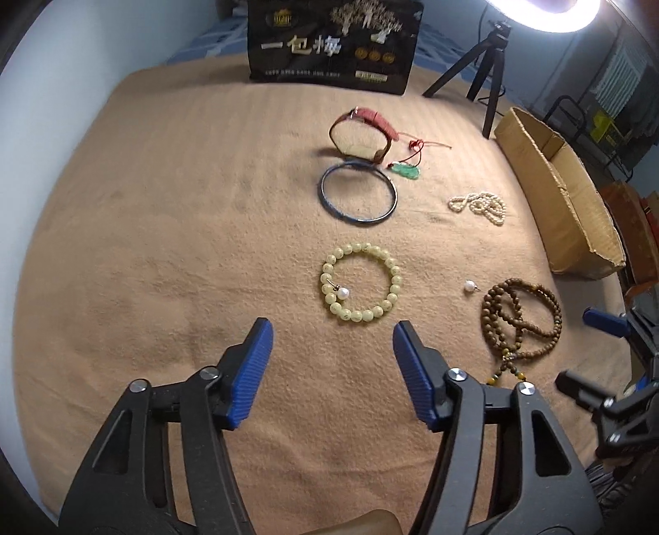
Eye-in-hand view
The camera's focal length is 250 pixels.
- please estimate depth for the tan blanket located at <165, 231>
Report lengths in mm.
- The z-distance from the camera to the tan blanket located at <165, 231> is 181 millimeters.
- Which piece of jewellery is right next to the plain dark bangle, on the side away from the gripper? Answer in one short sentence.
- The watch-like band with a reddish strap is right next to the bangle.
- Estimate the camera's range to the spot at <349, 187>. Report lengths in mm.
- The z-distance from the camera to the spot at <349, 187> is 221 millimeters.
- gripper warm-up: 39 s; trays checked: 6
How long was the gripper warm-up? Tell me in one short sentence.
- The gripper warm-up was 39 seconds.
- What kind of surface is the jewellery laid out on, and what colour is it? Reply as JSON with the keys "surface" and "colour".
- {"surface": "soft fabric", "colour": "tan"}
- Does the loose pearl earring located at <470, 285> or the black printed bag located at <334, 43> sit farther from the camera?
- In terms of distance to the camera, between the loose pearl earring located at <470, 285> and the black printed bag located at <334, 43> the larger belongs to the black printed bag.
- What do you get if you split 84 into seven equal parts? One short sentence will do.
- Each part is 12.
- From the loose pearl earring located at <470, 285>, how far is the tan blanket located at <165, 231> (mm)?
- The estimated distance from the tan blanket located at <165, 231> to the loose pearl earring located at <470, 285> is 260 millimeters.
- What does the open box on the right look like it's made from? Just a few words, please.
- Cardboard
